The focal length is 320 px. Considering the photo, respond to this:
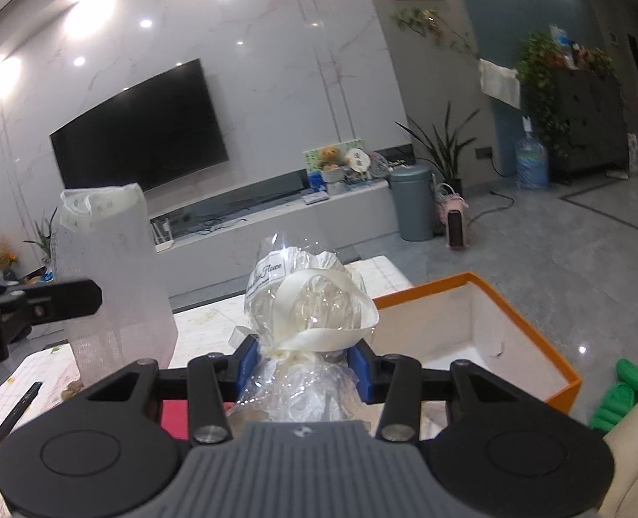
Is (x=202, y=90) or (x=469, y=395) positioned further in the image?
(x=202, y=90)

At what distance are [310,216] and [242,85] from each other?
0.92 m

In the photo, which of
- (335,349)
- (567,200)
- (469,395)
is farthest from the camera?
(567,200)

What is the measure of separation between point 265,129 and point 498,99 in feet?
5.49

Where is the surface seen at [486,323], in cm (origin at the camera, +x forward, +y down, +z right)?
(34.5, 7.7, 20.4)

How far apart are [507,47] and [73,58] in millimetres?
3229

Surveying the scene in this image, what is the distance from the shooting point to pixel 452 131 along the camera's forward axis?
77.80 inches

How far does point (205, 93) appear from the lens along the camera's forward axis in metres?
1.62

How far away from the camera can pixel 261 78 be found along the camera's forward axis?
67.48 inches

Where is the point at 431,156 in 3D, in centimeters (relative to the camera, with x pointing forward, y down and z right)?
(203.2, -70.6, 77.4)

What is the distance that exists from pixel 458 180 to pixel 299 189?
40.84 inches

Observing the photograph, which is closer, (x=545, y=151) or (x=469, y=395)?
(x=469, y=395)

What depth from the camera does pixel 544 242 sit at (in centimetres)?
134.3

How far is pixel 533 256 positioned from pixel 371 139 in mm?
1218

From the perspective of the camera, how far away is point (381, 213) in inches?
73.08

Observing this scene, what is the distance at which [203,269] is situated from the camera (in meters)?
1.83

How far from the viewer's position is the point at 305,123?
73.18 inches

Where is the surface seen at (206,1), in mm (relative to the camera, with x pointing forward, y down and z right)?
(1455, -1667, -696)

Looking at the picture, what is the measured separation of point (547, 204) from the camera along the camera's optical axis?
1.72m

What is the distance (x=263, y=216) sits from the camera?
184.3 cm

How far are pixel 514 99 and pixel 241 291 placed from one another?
230.2cm

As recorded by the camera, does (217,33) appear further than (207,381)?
Yes

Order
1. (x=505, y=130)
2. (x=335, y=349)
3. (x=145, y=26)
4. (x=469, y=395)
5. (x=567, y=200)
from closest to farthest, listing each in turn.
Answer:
(x=469, y=395), (x=335, y=349), (x=145, y=26), (x=567, y=200), (x=505, y=130)
